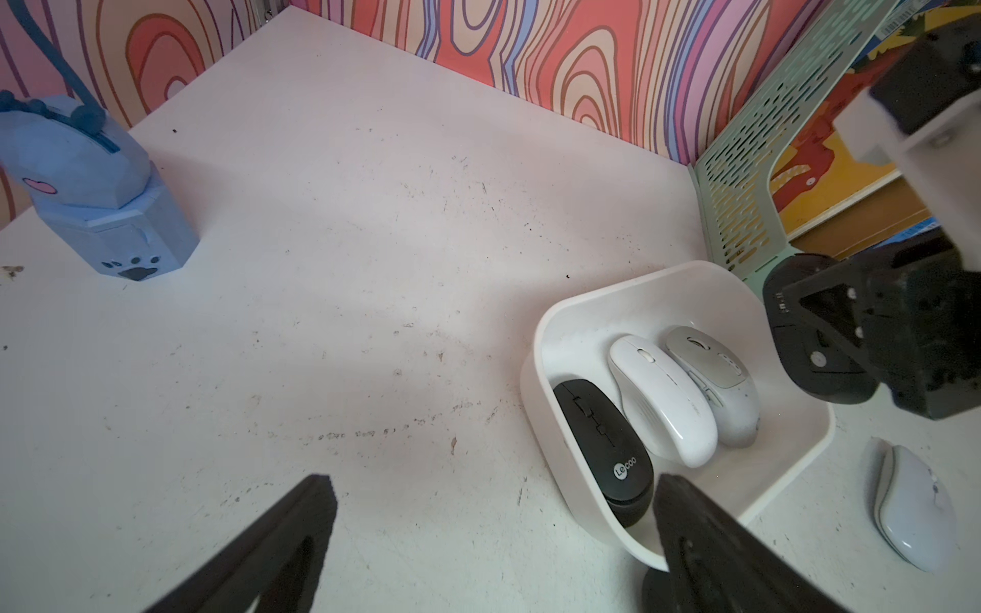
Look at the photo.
Q: Judging sizes from this photo as if everything were the same distance away, would you underestimate or overestimate the size of the pale grey mouse at pixel (706, 365) relative to the figurine at pixel (106, 213)?
A: underestimate
Q: If the pale grey mouse at pixel (706, 365) were pushed sideways until it fit snugly against the figurine at pixel (106, 213), which way would it travel in the photo, right or left?
A: left
Q: If this photo were mirrored left-to-right, would the pale grey mouse at pixel (706, 365) appear on the left or right of the figurine at pixel (106, 213)?
A: left
Q: Does a band rising from the image's bottom edge touch the figurine at pixel (106, 213) before it touches the pale grey mouse at pixel (706, 365)?
A: no
